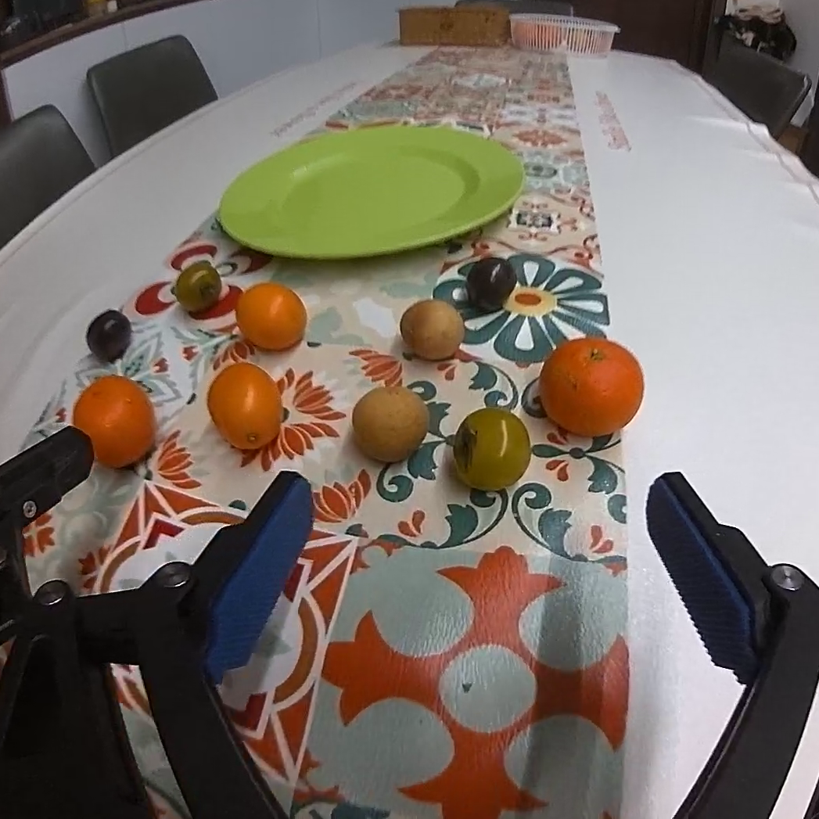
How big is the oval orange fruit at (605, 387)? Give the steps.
Actual size ~ 4.0 cm
Edge pixels: (539, 387), (643, 387)
Size in the image = 643 - 539 = 104 px
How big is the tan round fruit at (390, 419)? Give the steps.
Actual size ~ 2.7 cm
Edge pixels: (390, 386), (390, 461)
Size in the image = 461 - 386 = 75 px
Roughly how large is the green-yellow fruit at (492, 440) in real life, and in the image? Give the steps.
Actual size ~ 2.8 cm
Edge pixels: (487, 490), (496, 408)
Size in the image = sqrt((496 - 487)**2 + (490 - 408)**2) = 82 px
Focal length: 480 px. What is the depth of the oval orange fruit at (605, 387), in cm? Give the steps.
Distance = focal length * actual size / size in the image = 480 * 4.0 / 104 = 18.5 cm
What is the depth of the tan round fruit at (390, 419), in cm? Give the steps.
Distance = focal length * actual size / size in the image = 480 * 2.7 / 75 = 17.3 cm
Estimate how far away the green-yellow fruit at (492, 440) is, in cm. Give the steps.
Distance = focal length * actual size / size in the image = 480 * 2.8 / 82 = 16.4 cm
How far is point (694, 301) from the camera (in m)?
0.261
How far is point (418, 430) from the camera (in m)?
0.171
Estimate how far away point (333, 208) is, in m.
0.323
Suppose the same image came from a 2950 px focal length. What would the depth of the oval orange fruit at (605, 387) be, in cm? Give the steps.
Distance = focal length * actual size / size in the image = 2950 * 4.0 / 104 = 113.5 cm
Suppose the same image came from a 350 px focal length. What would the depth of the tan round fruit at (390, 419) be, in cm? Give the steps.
Distance = focal length * actual size / size in the image = 350 * 2.7 / 75 = 12.6 cm
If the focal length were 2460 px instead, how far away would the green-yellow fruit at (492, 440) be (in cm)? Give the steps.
Distance = focal length * actual size / size in the image = 2460 * 2.8 / 82 = 84.0 cm
